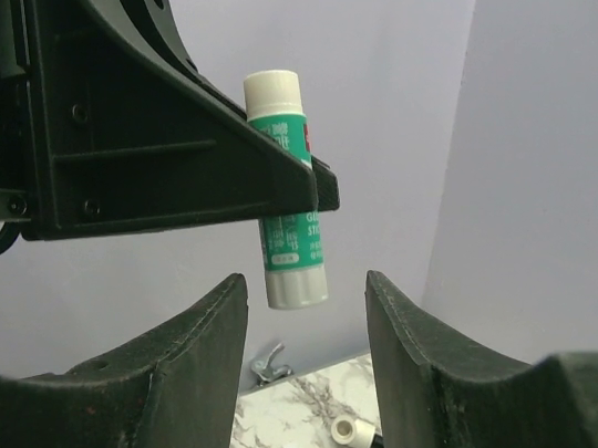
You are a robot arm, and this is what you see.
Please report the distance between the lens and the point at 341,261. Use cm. 77.5
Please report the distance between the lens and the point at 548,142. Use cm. 68.4
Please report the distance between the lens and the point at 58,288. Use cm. 53.0
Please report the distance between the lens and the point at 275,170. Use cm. 12.7
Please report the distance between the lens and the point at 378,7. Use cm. 65.0
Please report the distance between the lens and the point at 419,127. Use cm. 77.7
